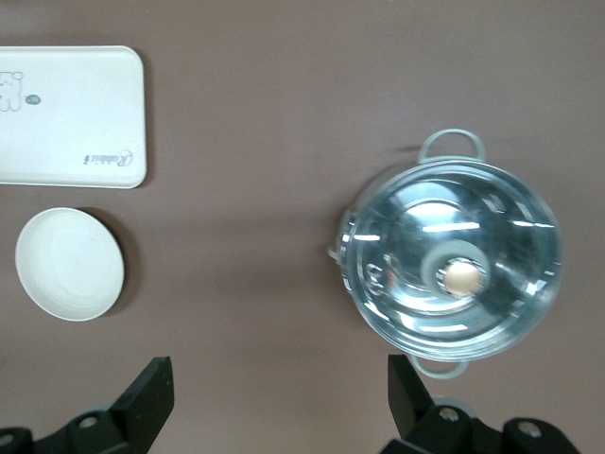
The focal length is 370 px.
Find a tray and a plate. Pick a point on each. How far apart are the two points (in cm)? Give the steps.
Tray: at (71, 115), depth ≈ 59.4 cm
Plate: at (68, 264), depth ≈ 64.2 cm
Difference in the image plane ≈ 25.0 cm
Depth difference = 64.2 - 59.4 = 4.8 cm
Distance = √(difference in the image plane² + depth difference²) = √(25.0² + 4.8²) = 25.5 cm
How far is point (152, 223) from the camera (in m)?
0.609
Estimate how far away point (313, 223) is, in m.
0.573
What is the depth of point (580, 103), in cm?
49.7
